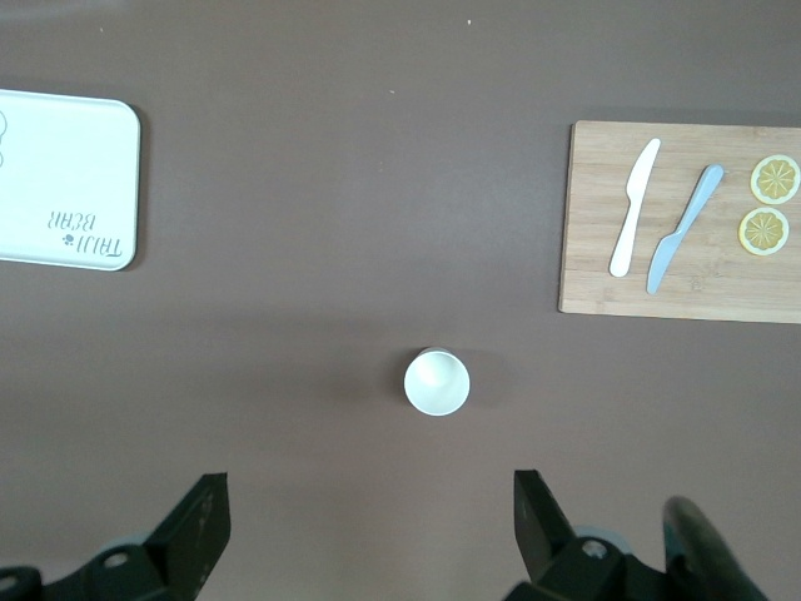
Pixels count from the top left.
A grasp on the cup requires a jaw opening of about 7.7cm.
The cup has a depth from the camera of 56.9cm.
